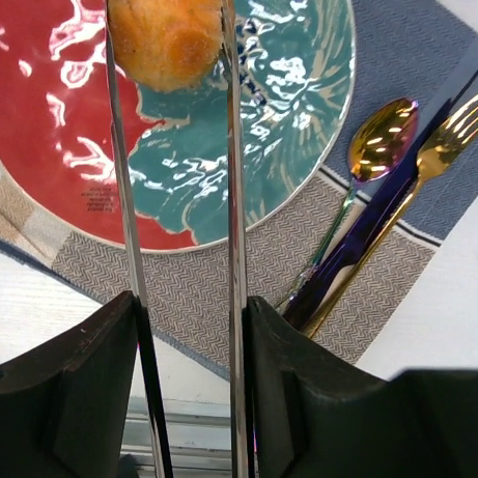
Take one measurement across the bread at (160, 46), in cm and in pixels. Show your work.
True size ≈ 4.8 cm
Opposite edges: (114, 46), (220, 46)
Size in pixels = 220 - 114 = 106 px
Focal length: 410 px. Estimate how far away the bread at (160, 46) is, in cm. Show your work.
Distance = focal length · true size / size in pixels = 410 · 4.8 / 106 = 18.6 cm
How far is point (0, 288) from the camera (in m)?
0.273
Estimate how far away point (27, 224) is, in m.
0.259
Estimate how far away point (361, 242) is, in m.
0.268
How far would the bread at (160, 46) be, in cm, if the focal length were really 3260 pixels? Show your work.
Distance = focal length · true size / size in pixels = 3260 · 4.8 / 106 = 147.6 cm
